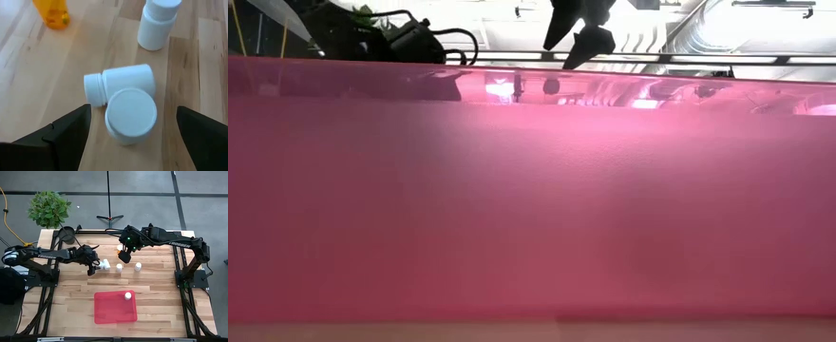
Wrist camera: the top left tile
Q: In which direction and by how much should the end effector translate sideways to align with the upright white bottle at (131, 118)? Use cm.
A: 0.4cm to the left.
